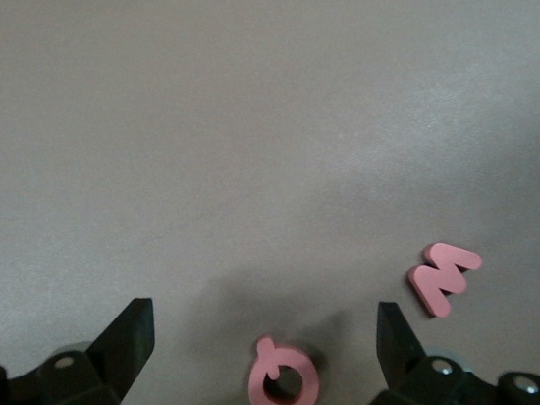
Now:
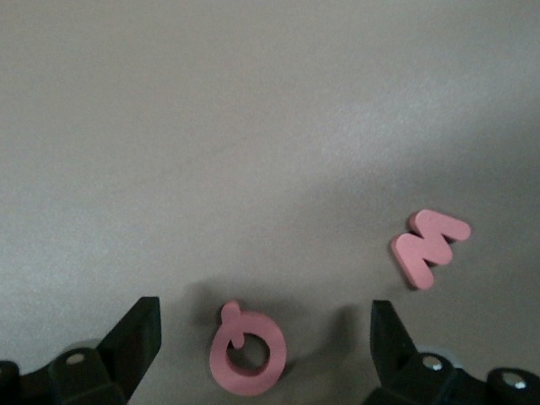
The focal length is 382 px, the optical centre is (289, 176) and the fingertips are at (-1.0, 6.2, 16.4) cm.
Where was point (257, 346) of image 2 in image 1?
[292, 378]
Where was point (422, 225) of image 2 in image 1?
[437, 257]
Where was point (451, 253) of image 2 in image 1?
[465, 282]
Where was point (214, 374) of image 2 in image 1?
[253, 404]
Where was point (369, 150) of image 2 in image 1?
[384, 188]
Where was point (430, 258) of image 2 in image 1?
[446, 287]
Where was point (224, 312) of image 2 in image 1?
[259, 346]
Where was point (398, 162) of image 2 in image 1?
[411, 198]
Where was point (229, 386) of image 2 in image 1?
out of view
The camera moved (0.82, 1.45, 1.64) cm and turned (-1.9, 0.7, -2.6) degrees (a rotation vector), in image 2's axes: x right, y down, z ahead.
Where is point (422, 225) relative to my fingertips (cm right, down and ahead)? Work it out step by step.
In image 1: (437, 257)
Lens distortion: small
Without the rotation = (437, 257) rotated by (1.9, -0.7, 2.6) degrees = (427, 250)
Disparity in y = 250 - 225 = 25 px
Pixels from centre = 250 - 176 = 74 px
Depth = (focal length * move down - pixels from centre * move ahead) / disparity = (382 * 1.45 - 74 * 1.64) / 25 = (553.9 - 121.36) / 25 = 432.54 / 25 = 17.3 cm
Right of the camera = (x - centre x) * depth / focal length = (422 - 289) * 17.3 / 382 = 6.0 cm
Down from the camera = (y - centre y) * depth / focal length = (225 - 176) * 17.3 / 382 = 2.2 cm
From the fingertips = (right, down, depth) - fingertips = (6.0, 2.2, 17.3) - (-1.0, 6.2, 16.4) = (7.0, -4.0, 0.9) cm
Would the fingertips close on that exact spot? no
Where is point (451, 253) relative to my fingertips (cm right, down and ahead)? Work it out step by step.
In image 1: (465, 282)
Lens distortion: small
Without the rotation = (465, 282) rotated by (1.9, -0.7, 2.6) degrees = (453, 276)
Disparity in y = 276 - 253 = 23 px
Pixels from centre = 276 - 176 = 100 px
Depth = (focal length * move down - pixels from centre * move ahead) / disparity = (382 * 1.45 - 100 * 1.64) / 23 = (553.9 - 164) / 23 = 389.9 / 23 = 17.0 cm
Right of the camera = (x - centre x) * depth / focal length = (451 - 289) * 17.0 / 382 = 7.2 cm
Down from the camera = (y - centre y) * depth / focal length = (253 - 176) * 17.0 / 382 = 3.4 cm
From the fingertips = (right, down, depth) - fingertips = (7.2, 3.4, 17.0) - (-1.0, 6.2, 16.4) = (8.2, -2.8, 0.6) cm
Would the fingertips close on that exact spot? no
